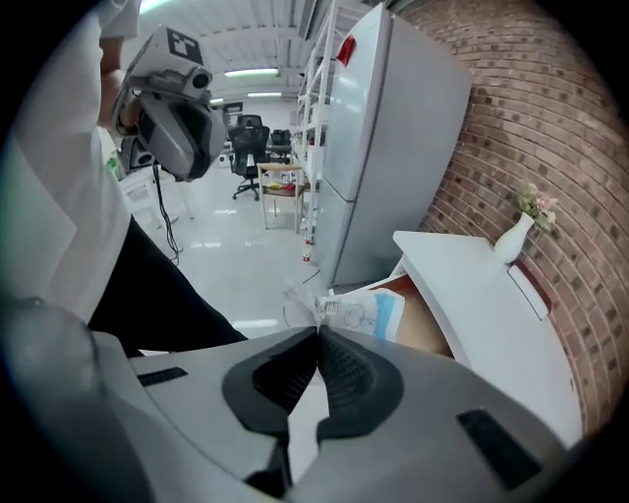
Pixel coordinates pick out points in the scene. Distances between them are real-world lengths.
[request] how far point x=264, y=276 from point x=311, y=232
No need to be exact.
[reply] 23 inches
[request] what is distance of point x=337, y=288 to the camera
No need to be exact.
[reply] 46 inches
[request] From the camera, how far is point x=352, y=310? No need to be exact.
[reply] 5 inches
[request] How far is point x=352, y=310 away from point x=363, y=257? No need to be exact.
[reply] 35 inches
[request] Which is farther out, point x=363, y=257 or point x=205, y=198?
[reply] Point x=205, y=198
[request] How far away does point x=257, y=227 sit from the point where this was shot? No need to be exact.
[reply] 65 inches
